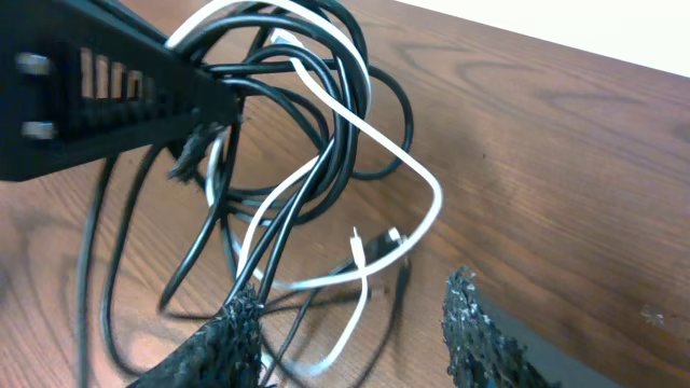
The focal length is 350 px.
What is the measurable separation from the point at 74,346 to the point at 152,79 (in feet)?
1.06

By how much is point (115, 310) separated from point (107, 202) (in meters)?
0.14

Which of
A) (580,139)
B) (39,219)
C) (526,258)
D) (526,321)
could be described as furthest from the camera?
(39,219)

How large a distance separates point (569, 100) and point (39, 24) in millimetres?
469

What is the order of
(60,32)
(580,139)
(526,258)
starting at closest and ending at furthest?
(60,32) < (526,258) < (580,139)

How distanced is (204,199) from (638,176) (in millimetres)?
449

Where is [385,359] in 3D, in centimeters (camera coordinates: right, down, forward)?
(3.6, 13.6, 28.3)

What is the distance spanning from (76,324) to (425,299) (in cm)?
32.7

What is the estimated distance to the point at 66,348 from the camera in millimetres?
317

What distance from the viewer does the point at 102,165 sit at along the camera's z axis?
0.42 m

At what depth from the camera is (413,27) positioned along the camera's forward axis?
1.674 ft

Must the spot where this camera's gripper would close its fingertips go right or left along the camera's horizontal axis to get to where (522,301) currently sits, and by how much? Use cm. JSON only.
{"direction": "right", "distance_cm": 15.3}

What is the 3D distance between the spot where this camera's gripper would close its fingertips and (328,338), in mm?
221

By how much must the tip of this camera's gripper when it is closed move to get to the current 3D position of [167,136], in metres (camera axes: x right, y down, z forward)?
(-0.067, -0.056, 0.039)

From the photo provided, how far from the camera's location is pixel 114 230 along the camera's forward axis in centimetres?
38.0

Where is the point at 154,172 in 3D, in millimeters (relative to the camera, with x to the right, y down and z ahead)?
(-224, -23, 418)

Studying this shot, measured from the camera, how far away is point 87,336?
1.051ft

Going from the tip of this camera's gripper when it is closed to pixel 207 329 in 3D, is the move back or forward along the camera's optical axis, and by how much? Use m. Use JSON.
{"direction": "back", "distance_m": 0.020}

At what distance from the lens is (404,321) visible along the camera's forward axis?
0.974ft

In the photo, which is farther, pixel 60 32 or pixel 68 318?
pixel 68 318

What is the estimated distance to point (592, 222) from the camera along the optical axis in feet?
1.06

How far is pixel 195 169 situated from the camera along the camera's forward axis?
0.482ft

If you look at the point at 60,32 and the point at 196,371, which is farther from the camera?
the point at 60,32

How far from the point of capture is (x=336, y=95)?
0.13 m

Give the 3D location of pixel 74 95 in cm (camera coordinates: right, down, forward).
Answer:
(-8.6, -3.1, 11.2)

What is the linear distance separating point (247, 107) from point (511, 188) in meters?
0.33
